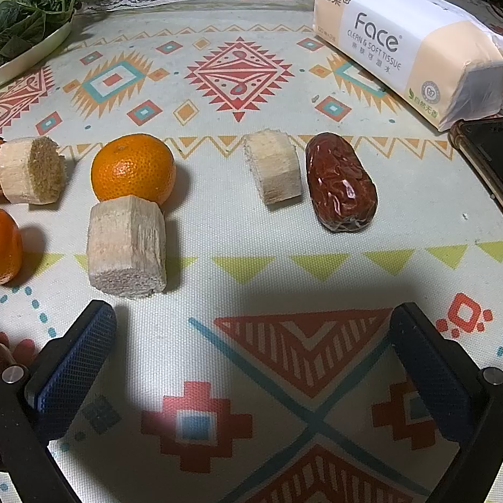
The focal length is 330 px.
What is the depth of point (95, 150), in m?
0.17
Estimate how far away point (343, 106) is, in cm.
19.0
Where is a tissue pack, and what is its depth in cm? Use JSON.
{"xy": [423, 45], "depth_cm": 15.1}
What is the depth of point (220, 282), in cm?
12.4
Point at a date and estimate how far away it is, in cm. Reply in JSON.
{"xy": [342, 190], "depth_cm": 12.0}
